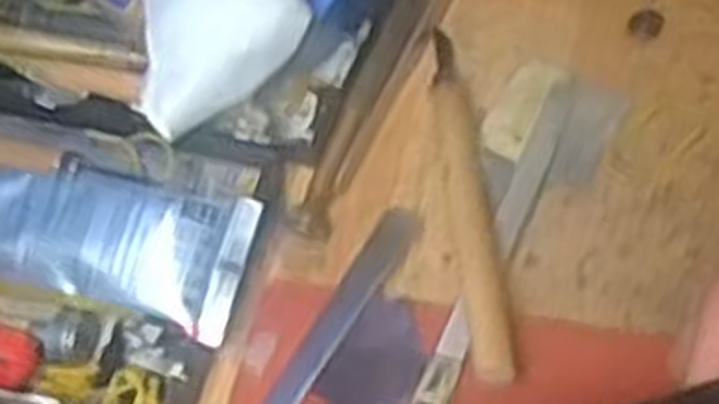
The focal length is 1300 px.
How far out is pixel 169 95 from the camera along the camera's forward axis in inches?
15.73

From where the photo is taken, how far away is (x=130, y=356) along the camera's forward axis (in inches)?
15.62

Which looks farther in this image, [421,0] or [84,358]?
[421,0]

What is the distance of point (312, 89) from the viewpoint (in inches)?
16.78

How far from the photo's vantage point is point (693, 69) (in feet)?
1.326

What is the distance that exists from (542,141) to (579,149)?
0.46 inches

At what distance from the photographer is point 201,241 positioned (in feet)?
1.275

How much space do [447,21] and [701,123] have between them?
0.298 feet

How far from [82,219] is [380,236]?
3.49 inches

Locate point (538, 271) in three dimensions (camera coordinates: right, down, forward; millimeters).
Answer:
(54, 21, 389)

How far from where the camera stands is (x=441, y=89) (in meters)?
0.420

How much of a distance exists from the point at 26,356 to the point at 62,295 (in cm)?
2.0

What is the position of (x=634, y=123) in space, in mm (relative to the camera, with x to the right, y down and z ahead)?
(85, -25, 400)

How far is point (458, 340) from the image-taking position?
14.71 inches

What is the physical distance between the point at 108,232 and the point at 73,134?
49 mm

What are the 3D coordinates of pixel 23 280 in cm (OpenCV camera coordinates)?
(-9.9, 2.4, 39.6)

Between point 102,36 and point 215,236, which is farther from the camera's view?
point 102,36

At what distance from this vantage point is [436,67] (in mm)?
423

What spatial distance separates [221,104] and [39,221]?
0.064 m

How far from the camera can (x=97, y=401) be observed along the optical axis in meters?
0.388

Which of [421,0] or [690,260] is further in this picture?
[421,0]
